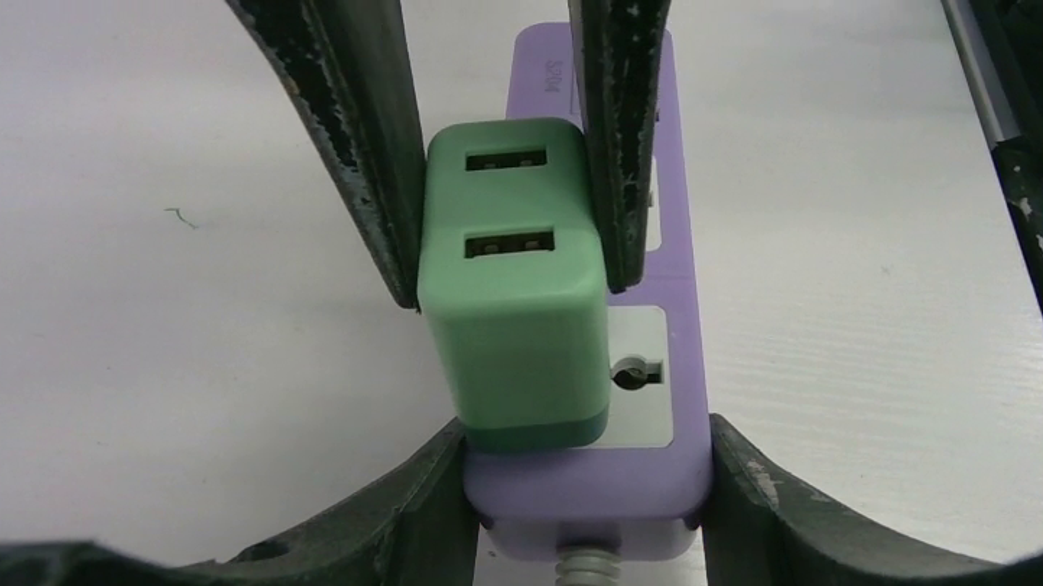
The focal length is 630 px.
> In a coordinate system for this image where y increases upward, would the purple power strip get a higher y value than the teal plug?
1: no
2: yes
1
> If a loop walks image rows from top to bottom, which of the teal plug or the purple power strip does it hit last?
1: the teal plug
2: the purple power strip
2
